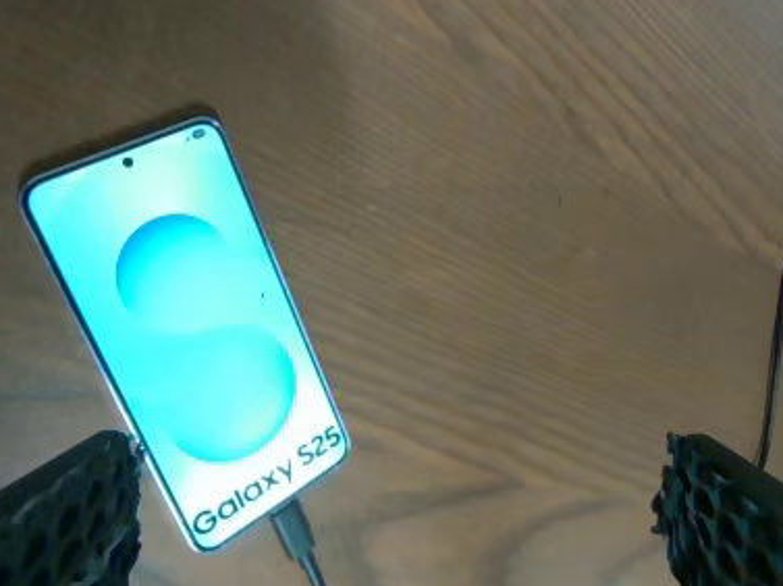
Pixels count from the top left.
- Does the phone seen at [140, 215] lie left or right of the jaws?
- Left.
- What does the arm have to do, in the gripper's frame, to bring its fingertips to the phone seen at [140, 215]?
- Left 8.5 centimeters, down 2.1 centimeters and forward 13.3 centimeters.
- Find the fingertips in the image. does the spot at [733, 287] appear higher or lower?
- Higher.
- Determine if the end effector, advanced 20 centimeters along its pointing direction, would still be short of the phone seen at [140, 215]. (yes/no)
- No.
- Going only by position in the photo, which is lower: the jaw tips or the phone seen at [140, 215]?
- The jaw tips.
